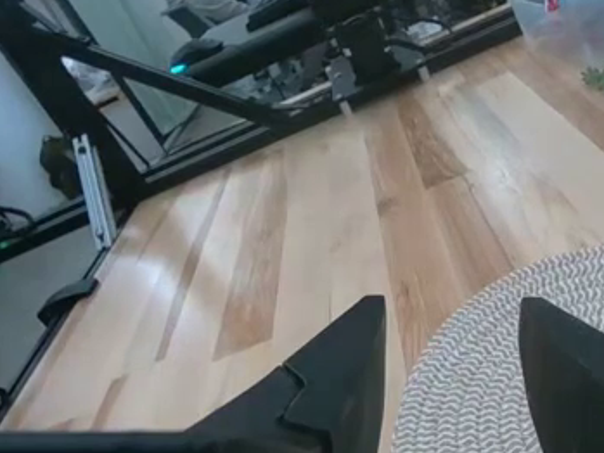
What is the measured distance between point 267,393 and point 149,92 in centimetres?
80.5

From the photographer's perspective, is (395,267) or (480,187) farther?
(480,187)

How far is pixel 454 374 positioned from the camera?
26.7cm

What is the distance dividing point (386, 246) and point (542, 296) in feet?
0.484

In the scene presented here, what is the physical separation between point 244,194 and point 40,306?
9.51 inches

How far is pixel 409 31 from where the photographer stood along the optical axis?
2.477 feet

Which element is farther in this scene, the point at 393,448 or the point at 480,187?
the point at 480,187

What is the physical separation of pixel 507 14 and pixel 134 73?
0.472 metres

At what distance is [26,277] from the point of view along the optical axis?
776 millimetres

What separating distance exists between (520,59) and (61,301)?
1.780ft

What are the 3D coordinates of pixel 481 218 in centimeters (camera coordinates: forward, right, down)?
(37.8, 12.6, -0.5)

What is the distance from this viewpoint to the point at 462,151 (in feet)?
1.574

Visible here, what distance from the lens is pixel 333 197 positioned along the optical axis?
1.723ft

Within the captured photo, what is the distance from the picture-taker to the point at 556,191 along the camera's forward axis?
1.189ft

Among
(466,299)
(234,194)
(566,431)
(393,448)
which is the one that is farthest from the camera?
(234,194)

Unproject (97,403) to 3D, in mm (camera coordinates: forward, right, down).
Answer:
(421, -139, 124)

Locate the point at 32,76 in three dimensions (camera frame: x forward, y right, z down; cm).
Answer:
(72.0, -31.1, -17.6)

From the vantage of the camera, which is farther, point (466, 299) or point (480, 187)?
point (480, 187)

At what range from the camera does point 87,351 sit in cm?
49.6

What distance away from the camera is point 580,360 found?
72 millimetres

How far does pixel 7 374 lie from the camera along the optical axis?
0.565 meters

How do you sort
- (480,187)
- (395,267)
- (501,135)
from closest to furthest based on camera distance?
(395,267), (480,187), (501,135)

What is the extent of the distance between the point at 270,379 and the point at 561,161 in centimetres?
37.8
